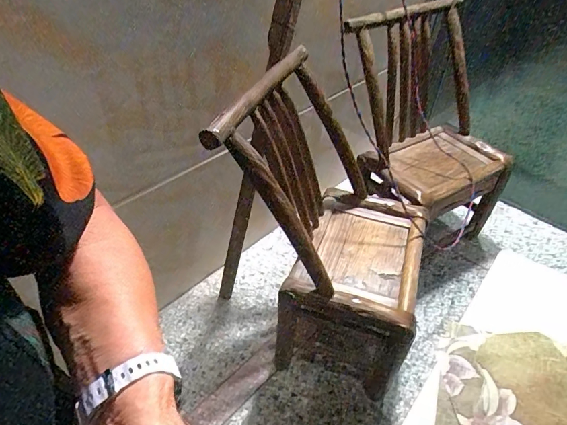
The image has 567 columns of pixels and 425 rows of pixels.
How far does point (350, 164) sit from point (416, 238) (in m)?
0.23

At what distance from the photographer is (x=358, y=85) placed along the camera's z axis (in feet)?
3.31

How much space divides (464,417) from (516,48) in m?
1.24

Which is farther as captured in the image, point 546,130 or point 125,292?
point 546,130

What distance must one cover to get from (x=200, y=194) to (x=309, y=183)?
32.0cm

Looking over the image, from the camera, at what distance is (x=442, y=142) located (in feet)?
3.62

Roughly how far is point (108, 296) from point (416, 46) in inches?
43.08

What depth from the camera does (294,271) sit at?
2.574 ft

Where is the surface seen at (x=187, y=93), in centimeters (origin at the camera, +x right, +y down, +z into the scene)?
(-21.8, -27.0, 86.2)

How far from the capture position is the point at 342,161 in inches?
36.25

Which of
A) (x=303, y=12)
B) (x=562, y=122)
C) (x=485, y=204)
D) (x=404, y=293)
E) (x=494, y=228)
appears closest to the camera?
(x=404, y=293)

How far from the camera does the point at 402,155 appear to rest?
1.10m

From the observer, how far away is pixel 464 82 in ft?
3.95

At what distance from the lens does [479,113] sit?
1.65 meters

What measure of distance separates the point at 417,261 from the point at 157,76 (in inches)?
27.94

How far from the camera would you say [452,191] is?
0.97m

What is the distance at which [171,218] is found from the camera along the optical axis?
3.342 ft

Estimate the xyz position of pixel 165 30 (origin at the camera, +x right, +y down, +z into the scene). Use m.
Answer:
(-0.257, -0.397, 0.832)

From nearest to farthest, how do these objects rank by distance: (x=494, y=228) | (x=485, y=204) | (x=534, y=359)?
1. (x=534, y=359)
2. (x=485, y=204)
3. (x=494, y=228)

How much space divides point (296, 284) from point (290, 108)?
0.34m

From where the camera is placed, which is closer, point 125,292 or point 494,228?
point 125,292

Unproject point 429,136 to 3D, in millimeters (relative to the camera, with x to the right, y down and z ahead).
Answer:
(412, -213, 1076)

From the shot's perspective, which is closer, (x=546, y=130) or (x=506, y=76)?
(x=506, y=76)
